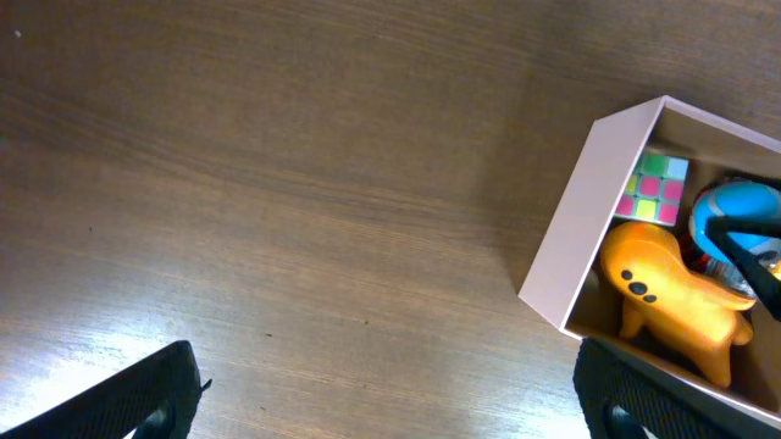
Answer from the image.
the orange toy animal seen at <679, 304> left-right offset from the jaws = Right 23.6 centimetres.
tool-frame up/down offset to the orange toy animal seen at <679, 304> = Down 13.2 centimetres.
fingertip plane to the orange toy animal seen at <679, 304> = 19.0 centimetres.
